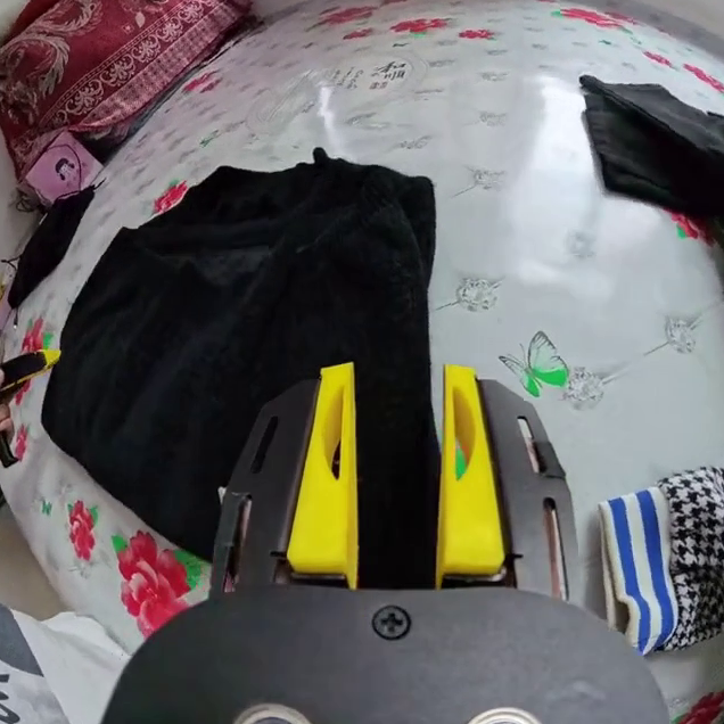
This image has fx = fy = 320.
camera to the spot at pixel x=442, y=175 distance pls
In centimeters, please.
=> 35.3 centimeters
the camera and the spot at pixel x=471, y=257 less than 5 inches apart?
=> no
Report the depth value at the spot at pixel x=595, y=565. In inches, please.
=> 7.1 inches
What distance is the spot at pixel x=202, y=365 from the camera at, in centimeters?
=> 31.2 centimeters
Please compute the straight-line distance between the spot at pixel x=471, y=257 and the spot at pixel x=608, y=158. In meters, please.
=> 0.253 meters
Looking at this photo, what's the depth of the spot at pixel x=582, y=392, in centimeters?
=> 23.2 centimeters
